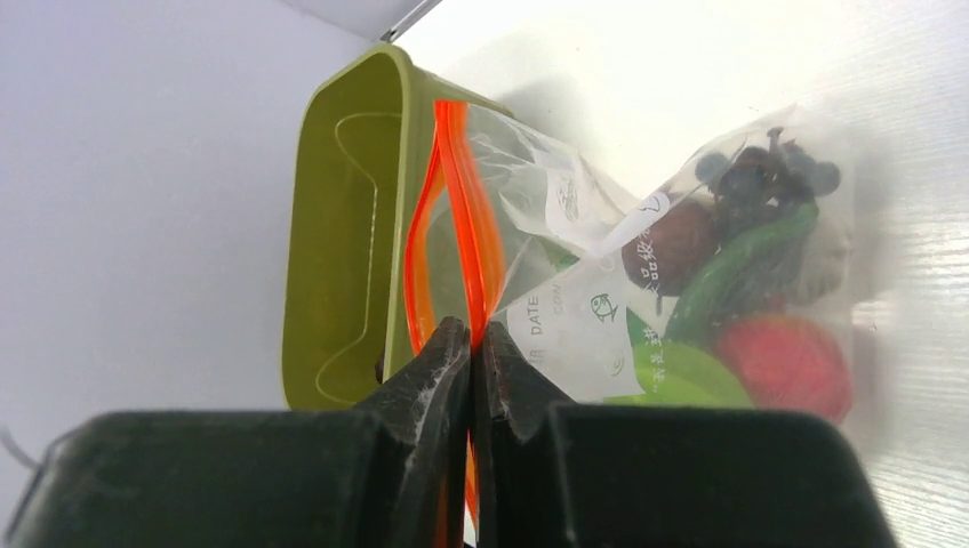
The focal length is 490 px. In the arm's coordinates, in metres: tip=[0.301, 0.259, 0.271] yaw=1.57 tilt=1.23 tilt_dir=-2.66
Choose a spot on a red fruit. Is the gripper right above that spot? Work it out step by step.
Red fruit: at (778, 351)
Where the gripper would land: (792, 332)
Gap right in the picture ≈ -0.006 m
Gap up in the picture ≈ -0.011 m
Picture right, in the arm's axes = (cos(yaw), sin(yaw)) = (cos(1.57), sin(1.57)) = (0.001, 1.000)
Picture up, in the arm's axes = (-sin(yaw), cos(yaw)) = (-1.000, 0.001)
Move = gap right × picture right + gap up × picture up = -0.006 × (0.001, 1.000) + (-0.011) × (-1.000, 0.001) = (0.011, -0.006) m
Target = tip + move = (0.301, 0.259) + (0.011, -0.006) = (0.312, 0.253) m
Distance to move = √(0.011² + (-0.006)²) = 0.013 m
Lined up (within 0.02 m)? 0.013 < 0.02, so yes
